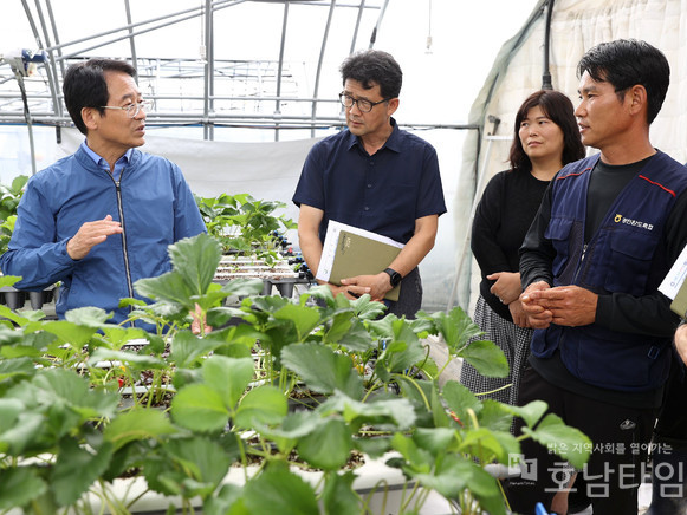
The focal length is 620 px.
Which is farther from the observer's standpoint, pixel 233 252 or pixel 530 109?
pixel 233 252

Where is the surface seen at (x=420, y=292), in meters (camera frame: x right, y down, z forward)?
(0.27, 0.12, 2.14)

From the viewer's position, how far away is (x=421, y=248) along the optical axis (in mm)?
2021

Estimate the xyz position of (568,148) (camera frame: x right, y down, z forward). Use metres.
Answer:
(0.71, -0.35, 1.94)

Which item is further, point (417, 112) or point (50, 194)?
point (417, 112)

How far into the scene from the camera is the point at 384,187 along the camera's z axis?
2.07 m

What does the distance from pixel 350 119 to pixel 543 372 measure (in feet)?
3.29

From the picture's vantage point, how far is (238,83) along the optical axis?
306 inches

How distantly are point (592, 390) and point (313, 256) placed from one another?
1.00m

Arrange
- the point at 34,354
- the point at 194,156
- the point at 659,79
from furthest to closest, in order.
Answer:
the point at 194,156
the point at 659,79
the point at 34,354

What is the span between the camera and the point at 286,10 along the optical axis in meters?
6.57

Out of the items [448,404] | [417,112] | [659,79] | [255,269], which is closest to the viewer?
[448,404]

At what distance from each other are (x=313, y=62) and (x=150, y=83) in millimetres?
2020

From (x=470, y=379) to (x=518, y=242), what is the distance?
20.3 inches

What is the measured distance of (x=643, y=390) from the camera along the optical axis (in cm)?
139

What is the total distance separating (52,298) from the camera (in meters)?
2.70

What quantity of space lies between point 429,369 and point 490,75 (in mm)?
3455

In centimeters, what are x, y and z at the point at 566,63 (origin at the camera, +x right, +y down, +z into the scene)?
(125, -109, 344)

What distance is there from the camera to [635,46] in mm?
1397

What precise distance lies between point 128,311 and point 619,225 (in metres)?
1.33

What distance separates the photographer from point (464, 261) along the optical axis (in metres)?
4.48

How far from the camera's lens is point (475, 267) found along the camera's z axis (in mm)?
4296

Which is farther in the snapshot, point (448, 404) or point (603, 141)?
point (603, 141)
